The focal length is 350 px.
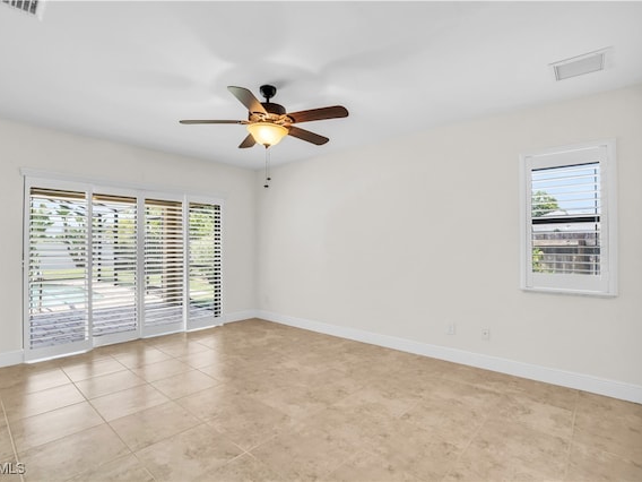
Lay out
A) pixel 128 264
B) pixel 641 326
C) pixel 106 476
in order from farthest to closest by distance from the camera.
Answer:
pixel 128 264
pixel 641 326
pixel 106 476

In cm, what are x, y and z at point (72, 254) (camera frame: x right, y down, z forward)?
(-299, 16, 410)

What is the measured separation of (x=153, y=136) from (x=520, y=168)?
418 centimetres

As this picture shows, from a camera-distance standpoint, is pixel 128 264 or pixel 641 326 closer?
pixel 641 326

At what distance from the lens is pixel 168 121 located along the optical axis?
3768mm

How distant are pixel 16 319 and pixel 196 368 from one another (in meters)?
2.09

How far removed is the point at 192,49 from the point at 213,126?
1551 mm

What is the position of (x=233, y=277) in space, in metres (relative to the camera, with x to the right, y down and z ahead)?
(-1.50, 0.63, 5.90)

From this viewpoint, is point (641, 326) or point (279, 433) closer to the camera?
point (279, 433)

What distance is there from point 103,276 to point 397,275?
3.76 metres

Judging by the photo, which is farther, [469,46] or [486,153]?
[486,153]

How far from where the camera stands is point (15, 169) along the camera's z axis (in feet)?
12.2

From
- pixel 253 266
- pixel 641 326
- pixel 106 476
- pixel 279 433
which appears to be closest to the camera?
pixel 106 476

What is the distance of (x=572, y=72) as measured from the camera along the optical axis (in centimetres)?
281

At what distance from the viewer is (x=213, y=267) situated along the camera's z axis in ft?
18.4

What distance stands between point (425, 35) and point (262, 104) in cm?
123

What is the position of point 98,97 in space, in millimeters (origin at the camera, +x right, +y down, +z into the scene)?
(-2048, -1317, 3140)

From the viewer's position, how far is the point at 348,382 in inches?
132

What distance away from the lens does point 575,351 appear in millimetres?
3256

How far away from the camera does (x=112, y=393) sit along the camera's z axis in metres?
3.01

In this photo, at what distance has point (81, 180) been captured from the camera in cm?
420

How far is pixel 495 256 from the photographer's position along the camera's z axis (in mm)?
3707

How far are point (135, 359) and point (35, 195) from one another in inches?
86.1
